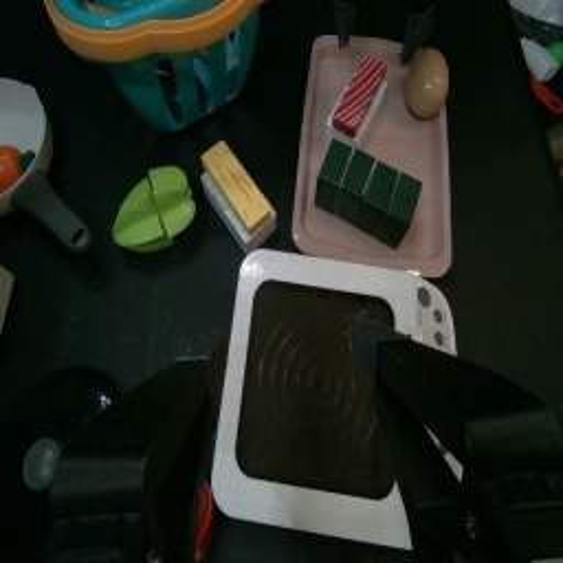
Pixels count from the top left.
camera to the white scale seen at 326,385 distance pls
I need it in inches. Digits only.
10.2
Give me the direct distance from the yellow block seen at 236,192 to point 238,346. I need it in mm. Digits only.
109
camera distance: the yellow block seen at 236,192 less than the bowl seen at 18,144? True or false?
true
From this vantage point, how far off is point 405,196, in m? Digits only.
0.304
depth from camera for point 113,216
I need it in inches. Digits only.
13.5
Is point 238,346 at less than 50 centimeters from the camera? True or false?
true
